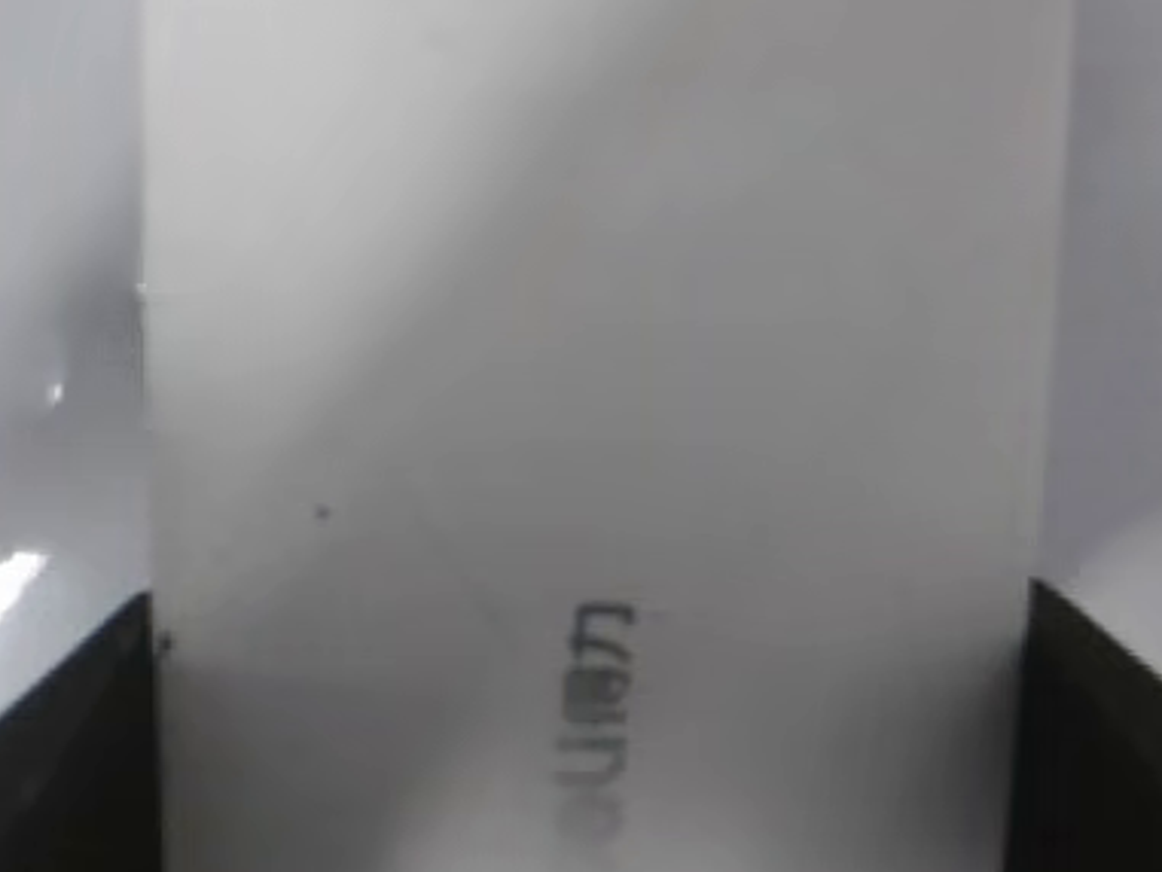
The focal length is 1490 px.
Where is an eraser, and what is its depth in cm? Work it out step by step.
Position in the image: (599, 434)
Opposite edges: (155, 435), (1042, 445)
Size in pixels = sqrt((1042 - 155)^2 + (445 - 435)^2) = 887 px
Real size: about 6.0 cm
Distance from the camera = focal length * real size / size in pixels = 1490 * 6.0 / 887 = 10.1 cm
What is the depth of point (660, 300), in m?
0.099
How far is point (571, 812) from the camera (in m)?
0.105
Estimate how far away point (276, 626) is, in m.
0.102
